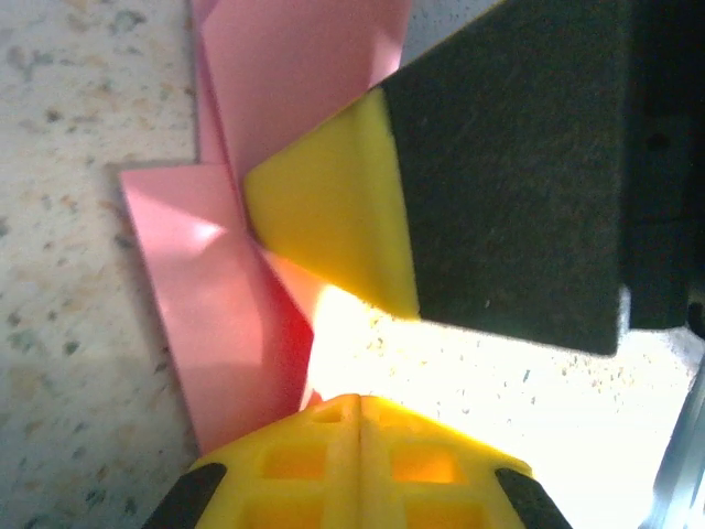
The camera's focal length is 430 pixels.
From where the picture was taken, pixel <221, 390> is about 83 millimetres away.
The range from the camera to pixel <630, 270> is 64 millimetres.
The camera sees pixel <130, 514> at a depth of 71 millimetres.
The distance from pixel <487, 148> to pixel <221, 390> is 64 millimetres.
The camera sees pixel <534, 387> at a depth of 148 millimetres.
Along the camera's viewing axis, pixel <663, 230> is 63 millimetres out.
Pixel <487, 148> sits 56 millimetres from the camera.
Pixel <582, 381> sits 168 millimetres from the camera.
